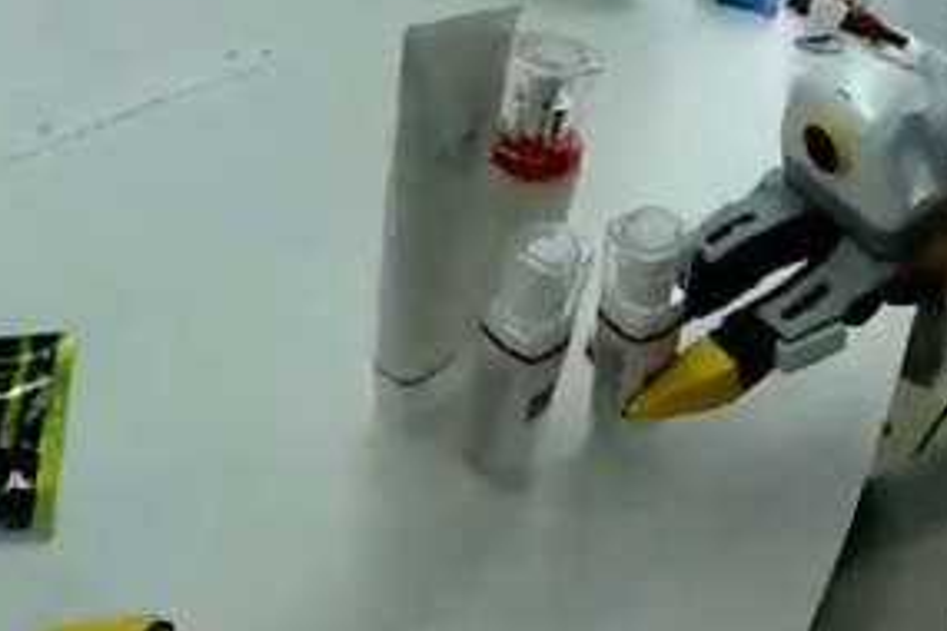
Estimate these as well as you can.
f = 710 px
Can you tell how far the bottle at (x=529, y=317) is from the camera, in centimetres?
That's 24.8 cm.
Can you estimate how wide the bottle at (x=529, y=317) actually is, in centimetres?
roughly 3.1 cm
